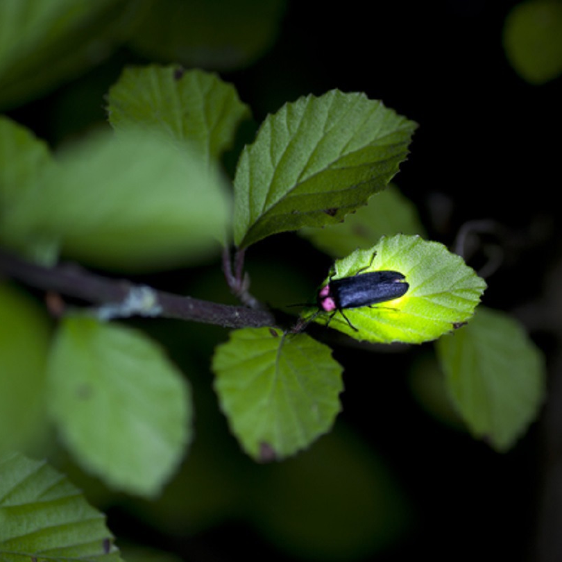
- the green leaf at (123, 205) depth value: 7.5 cm
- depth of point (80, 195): 7.4 cm
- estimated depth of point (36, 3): 7.8 cm
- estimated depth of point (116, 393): 8.3 cm
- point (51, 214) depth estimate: 7.5 cm
